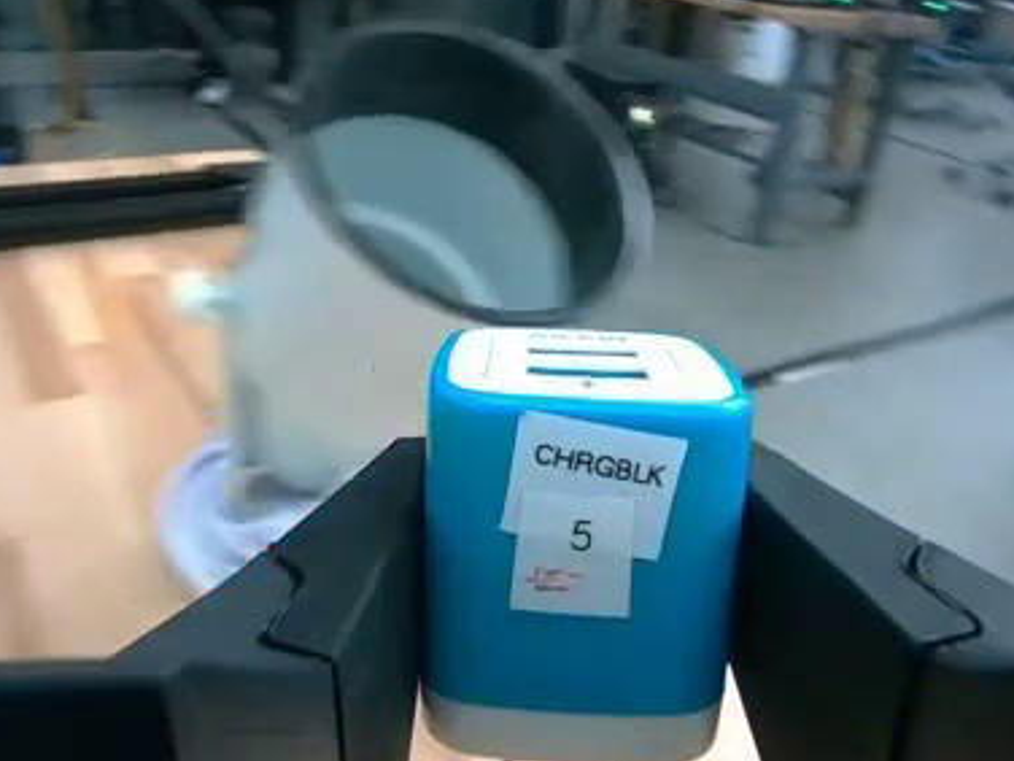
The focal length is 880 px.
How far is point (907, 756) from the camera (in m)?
0.061
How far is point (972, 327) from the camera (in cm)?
284.7
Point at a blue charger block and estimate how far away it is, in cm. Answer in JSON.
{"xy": [586, 422], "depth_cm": 8.3}
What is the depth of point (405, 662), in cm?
8.4
